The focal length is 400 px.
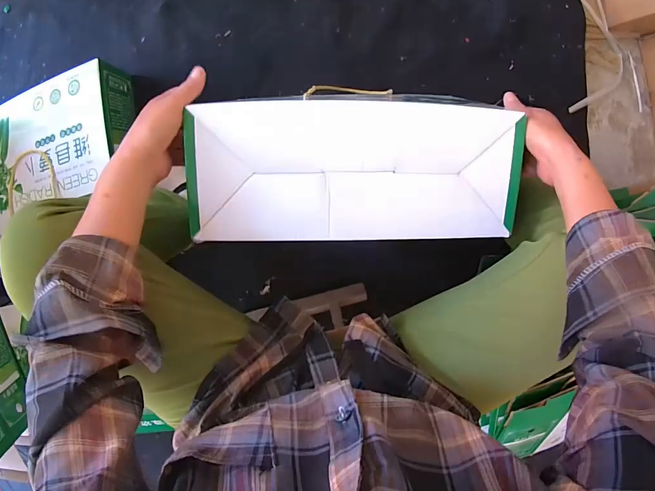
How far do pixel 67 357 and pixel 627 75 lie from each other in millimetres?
1100

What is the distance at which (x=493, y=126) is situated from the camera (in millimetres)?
367

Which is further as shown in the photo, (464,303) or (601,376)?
(464,303)

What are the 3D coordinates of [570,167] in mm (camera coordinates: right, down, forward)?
(231, -71, 318)

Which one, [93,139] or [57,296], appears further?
[93,139]

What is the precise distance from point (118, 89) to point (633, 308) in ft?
2.501

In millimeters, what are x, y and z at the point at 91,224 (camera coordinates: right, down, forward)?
(-202, -15, 292)

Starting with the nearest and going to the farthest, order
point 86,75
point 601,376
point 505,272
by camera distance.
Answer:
point 601,376, point 505,272, point 86,75

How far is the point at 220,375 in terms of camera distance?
0.398m

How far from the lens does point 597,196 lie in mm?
299

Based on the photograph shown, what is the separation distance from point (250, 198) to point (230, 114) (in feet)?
0.282

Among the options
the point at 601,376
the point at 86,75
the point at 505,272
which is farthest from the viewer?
the point at 86,75

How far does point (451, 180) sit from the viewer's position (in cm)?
39.0

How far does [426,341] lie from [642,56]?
911mm

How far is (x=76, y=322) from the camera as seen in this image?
24.1 centimetres

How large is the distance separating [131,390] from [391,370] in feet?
0.802

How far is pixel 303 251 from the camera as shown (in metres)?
0.742

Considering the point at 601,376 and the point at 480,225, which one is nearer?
the point at 601,376

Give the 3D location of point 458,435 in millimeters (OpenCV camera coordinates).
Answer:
(97, 145, 260)

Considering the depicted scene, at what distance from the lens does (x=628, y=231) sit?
0.264m

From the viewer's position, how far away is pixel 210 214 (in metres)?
0.389

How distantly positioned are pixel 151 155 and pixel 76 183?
13.56 inches

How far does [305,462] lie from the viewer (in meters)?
0.230
